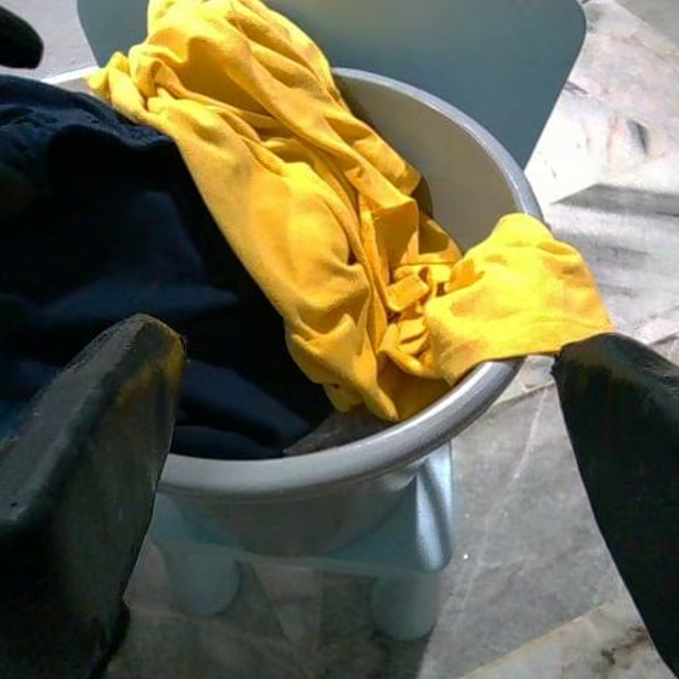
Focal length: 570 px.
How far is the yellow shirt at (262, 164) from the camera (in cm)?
30.7
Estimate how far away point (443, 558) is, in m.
0.527
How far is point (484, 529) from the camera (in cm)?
79.4
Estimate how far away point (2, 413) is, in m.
0.237
